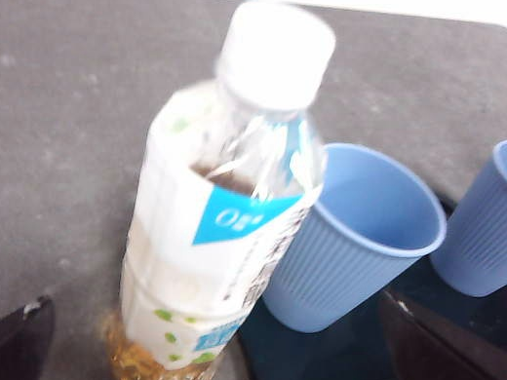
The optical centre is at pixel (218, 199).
Prompt: In centimeters, what is the displacement from the camera's optical center to the bottle? Use the axes x forward, y left, z up.
Response: (13.3, -0.4, 0.8)

